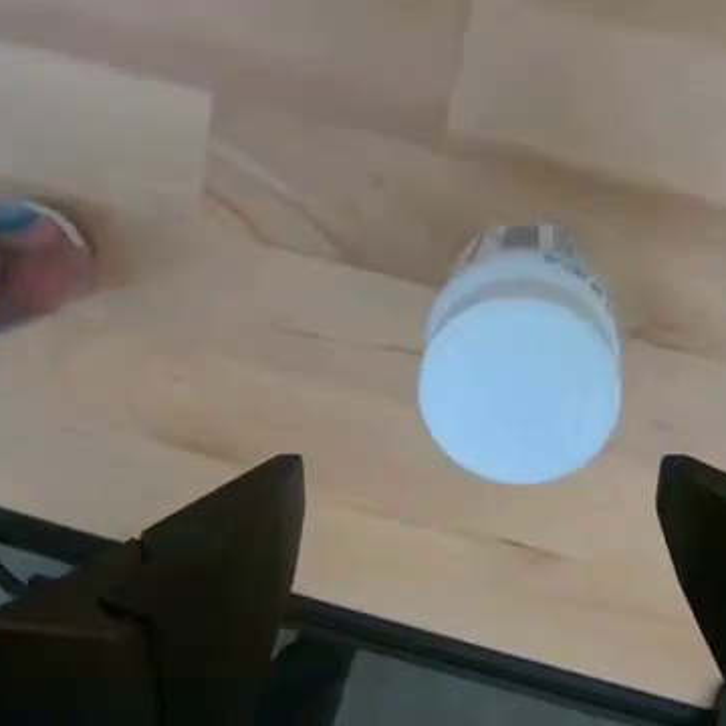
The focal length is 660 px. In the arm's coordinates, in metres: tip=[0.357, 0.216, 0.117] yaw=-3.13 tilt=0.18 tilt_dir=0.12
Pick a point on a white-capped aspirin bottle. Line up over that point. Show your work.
White-capped aspirin bottle: pixel (521, 378)
Where the gripper would land: (501, 395)
Gap right in the image: about 0.004 m
Gap up in the image: about 0.004 m
Image right, in the arm's axes = (cos(yaw), sin(yaw)) = (cos(-3.13), sin(-3.13)) = (-1.000, -0.012)
Image up, in the arm's axes = (-sin(yaw), cos(yaw)) = (0.012, -1.000)
Move = gap right * image right + gap up * image up = 0.004 * (-1.000, -0.012) + 0.004 * (0.012, -1.000) = (-0.004, -0.004) m
Target = tip + move = (0.357, 0.216) + (-0.004, -0.004) = (0.353, 0.212) m
Length of the move = sqrt((-0.004)^2 + (-0.004)^2) = 0.006 m
Lined up already (within 0.02 m)? 0.006 < 0.02, so yes
